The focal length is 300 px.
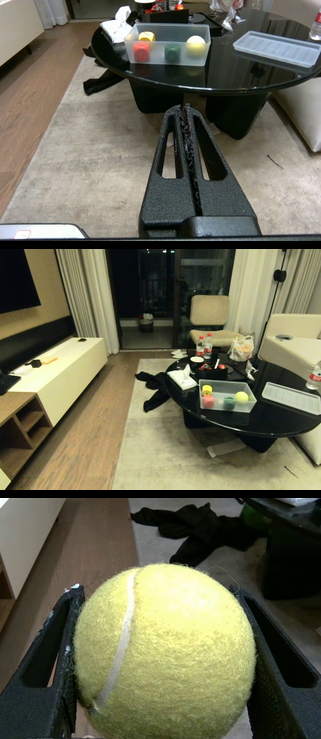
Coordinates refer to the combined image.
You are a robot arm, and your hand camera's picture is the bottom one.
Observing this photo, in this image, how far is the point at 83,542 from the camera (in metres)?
1.527

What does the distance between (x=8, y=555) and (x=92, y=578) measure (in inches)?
16.42

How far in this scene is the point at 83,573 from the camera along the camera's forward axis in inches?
51.92

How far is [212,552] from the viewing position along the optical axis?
148.3cm

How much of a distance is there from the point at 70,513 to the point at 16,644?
1.085m

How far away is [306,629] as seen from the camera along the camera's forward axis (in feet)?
3.633

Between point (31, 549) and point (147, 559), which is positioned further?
point (147, 559)

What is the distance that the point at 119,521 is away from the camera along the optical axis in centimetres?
171.9

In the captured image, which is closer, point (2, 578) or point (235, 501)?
point (2, 578)

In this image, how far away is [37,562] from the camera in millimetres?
1363

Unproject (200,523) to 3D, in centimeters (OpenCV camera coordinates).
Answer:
(19.7, -48.9, 154.5)

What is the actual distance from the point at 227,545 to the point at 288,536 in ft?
1.714

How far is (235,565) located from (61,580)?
0.796 metres

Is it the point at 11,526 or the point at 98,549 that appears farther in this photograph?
the point at 98,549

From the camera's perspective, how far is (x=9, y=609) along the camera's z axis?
935 mm

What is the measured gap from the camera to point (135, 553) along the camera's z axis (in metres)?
1.463

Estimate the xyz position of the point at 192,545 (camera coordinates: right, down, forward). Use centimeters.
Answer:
(14.3, -35.1, 144.7)

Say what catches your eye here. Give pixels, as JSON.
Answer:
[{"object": "tennis ball", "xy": [163, 660]}]
